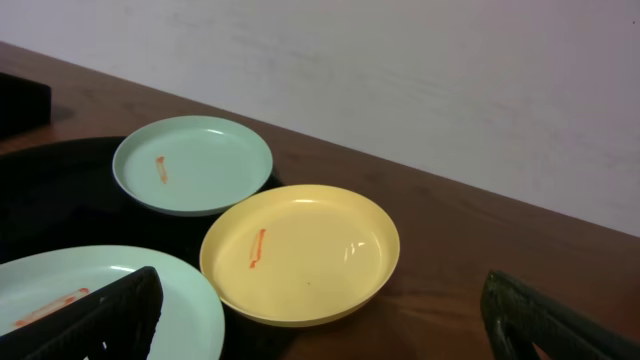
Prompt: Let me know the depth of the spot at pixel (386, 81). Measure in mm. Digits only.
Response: 540

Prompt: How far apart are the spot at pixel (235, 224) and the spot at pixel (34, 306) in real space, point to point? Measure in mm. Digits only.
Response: 165

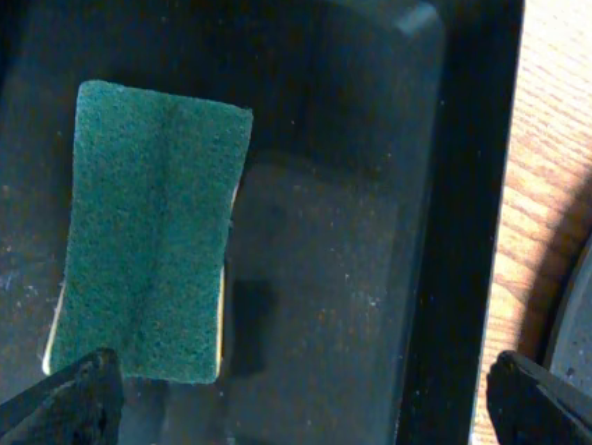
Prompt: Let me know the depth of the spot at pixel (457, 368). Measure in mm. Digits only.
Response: 174

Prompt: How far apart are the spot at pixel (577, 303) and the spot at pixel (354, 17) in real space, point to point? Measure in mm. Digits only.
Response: 169

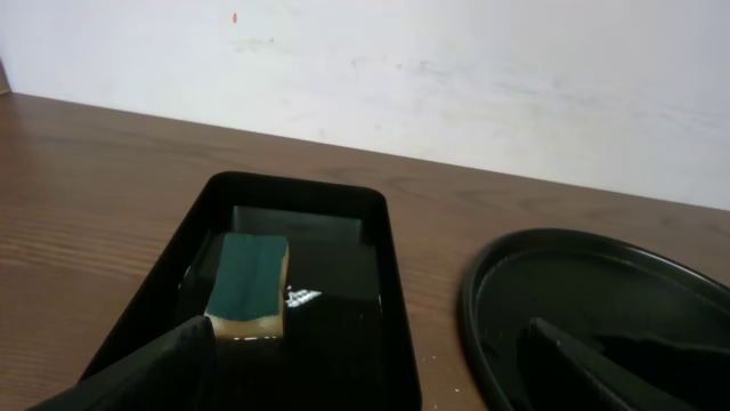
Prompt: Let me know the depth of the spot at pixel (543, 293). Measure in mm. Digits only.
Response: 379

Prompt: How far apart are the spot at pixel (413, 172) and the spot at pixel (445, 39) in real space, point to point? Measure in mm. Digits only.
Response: 196

